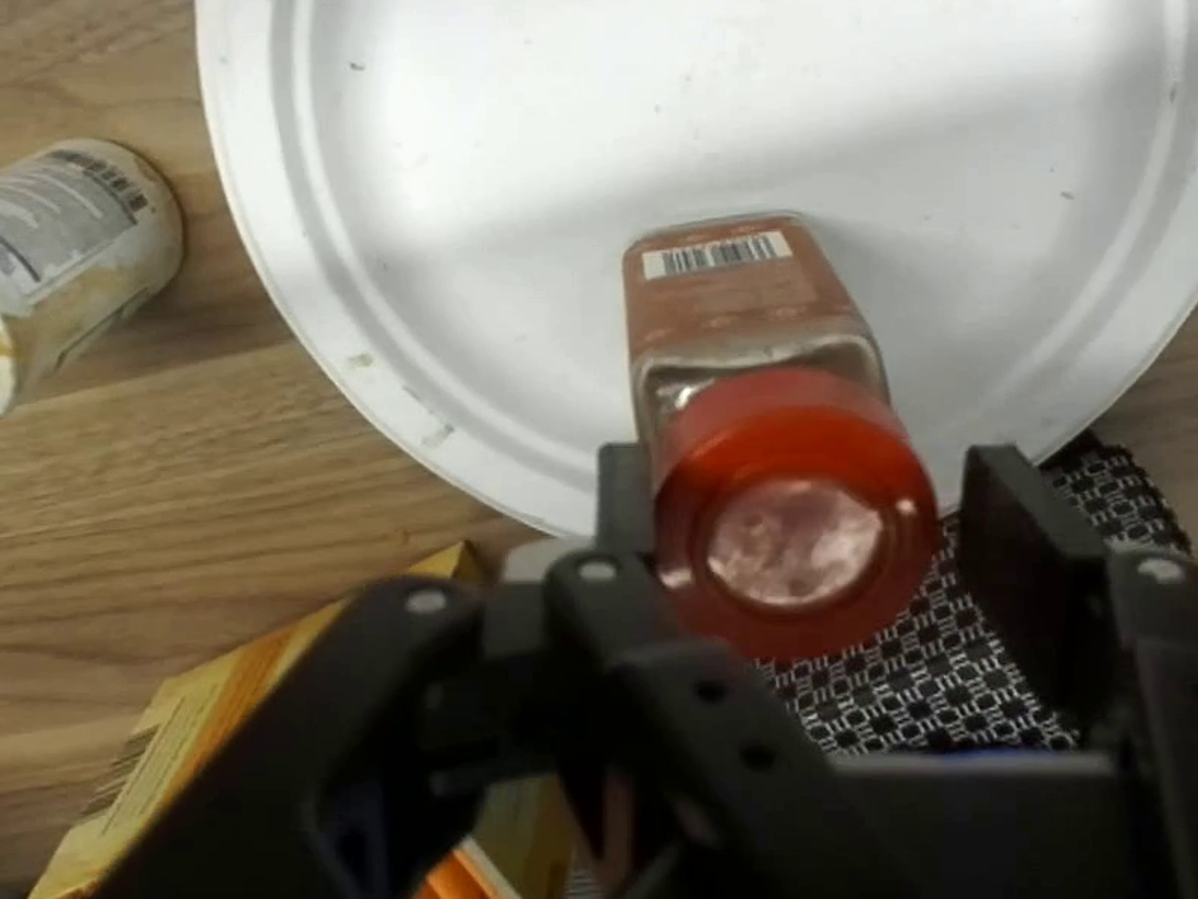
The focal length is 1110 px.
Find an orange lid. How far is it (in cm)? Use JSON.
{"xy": [796, 530], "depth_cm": 15.0}
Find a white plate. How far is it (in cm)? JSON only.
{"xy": [587, 26], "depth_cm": 24.1}
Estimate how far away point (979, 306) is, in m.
0.26
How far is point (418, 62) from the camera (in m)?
0.25
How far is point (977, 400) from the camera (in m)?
0.26
